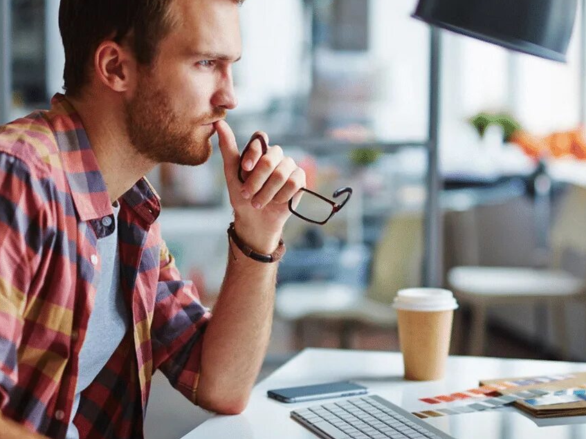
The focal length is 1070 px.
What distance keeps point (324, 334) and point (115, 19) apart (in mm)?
2266

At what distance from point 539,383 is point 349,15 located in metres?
2.09

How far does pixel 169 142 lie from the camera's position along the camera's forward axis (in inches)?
58.1

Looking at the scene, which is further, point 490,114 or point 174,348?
point 490,114

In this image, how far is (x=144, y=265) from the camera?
1544mm

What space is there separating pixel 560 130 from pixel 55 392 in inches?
150

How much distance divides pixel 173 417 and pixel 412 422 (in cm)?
48

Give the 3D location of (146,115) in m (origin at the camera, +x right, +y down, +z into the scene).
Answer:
(-0.20, -0.14, 1.47)

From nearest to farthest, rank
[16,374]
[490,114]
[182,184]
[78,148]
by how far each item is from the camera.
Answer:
[16,374] < [78,148] < [182,184] < [490,114]

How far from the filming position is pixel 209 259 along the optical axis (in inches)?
131

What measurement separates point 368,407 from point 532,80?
4.49 metres

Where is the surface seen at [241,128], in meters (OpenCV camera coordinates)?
(-0.16, -0.28, 3.30)

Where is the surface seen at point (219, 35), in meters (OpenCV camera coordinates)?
(-0.10, -0.25, 1.47)

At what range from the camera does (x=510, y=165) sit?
5.02 meters

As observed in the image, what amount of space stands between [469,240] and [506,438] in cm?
379

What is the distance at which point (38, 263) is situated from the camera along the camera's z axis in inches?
48.4

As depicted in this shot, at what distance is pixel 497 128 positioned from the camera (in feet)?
17.2

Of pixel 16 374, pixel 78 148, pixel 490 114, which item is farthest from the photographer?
pixel 490 114

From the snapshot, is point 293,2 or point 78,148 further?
point 293,2

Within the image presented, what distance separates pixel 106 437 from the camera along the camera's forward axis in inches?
60.2

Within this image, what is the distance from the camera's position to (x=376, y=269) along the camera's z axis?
350 cm

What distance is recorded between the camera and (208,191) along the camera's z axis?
337cm

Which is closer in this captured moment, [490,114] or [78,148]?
[78,148]
